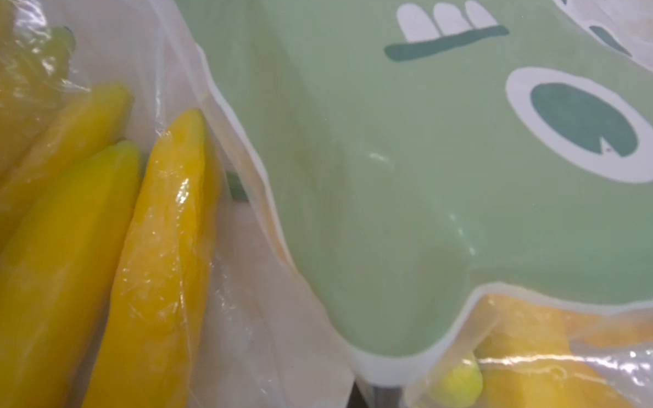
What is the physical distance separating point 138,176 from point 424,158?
0.130 meters

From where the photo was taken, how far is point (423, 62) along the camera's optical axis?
0.093 meters

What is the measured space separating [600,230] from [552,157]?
0.018m

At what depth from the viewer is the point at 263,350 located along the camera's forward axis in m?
0.183

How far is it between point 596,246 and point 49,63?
0.589 ft

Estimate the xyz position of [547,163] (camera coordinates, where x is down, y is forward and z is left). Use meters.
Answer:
(-0.009, 0.079, -0.052)

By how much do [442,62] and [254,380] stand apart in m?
0.152

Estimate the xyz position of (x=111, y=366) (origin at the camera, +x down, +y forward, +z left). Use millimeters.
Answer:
(53, 146, 74)

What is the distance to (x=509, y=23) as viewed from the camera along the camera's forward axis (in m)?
0.110

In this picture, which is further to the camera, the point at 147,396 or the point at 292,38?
the point at 147,396

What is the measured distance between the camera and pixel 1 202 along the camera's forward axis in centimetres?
15.1

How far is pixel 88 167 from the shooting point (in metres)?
0.158

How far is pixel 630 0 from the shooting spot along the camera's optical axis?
286 mm

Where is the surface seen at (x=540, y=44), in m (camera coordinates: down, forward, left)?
(-0.047, 0.106, -0.068)

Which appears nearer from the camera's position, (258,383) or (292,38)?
(292,38)

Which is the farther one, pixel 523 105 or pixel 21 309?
pixel 21 309

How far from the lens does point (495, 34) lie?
10.4cm

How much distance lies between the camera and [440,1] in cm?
10.8

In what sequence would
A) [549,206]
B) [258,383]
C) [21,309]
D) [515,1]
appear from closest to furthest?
[549,206], [515,1], [21,309], [258,383]

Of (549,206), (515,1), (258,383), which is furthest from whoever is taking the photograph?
(258,383)

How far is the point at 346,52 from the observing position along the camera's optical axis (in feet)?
0.304

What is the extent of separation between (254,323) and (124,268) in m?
0.061
